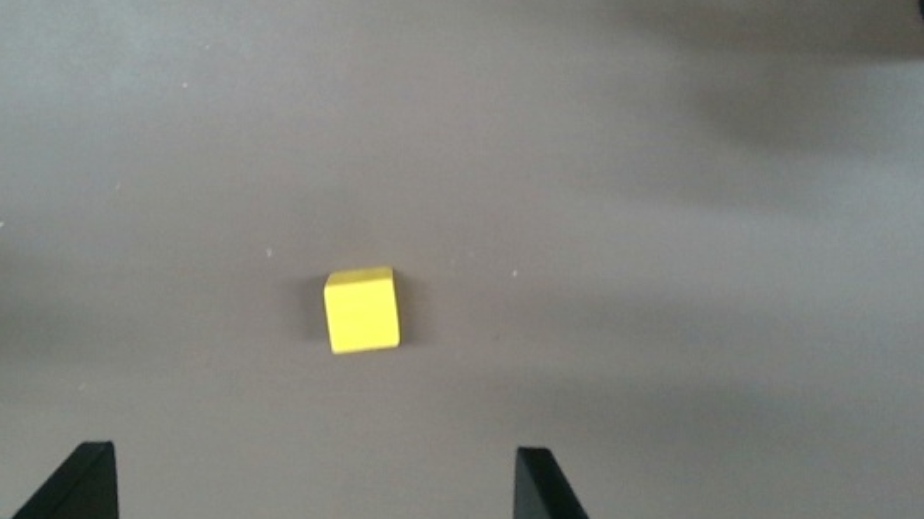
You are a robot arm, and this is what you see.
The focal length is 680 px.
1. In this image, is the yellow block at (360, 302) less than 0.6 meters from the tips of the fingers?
yep
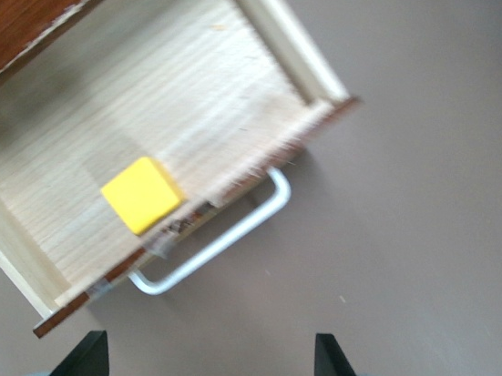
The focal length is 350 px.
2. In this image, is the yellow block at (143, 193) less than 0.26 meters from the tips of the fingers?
yep
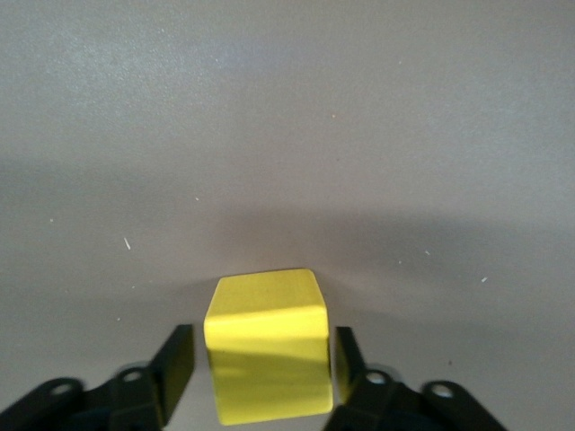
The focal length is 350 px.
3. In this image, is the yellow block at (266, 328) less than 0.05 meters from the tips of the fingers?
yep
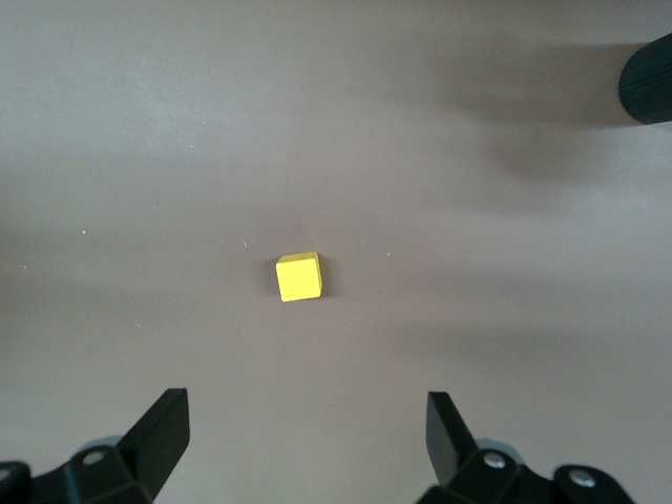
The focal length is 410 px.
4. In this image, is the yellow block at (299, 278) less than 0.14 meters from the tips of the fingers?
nope
